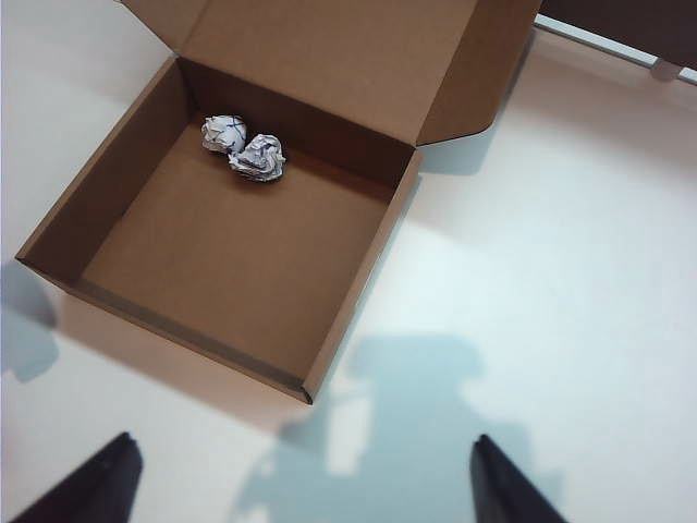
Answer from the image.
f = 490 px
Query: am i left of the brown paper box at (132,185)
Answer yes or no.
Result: no
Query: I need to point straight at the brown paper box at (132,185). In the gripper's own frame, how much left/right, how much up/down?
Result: left by 17.1 cm; down by 7.2 cm
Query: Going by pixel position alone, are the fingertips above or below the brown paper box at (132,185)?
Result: below
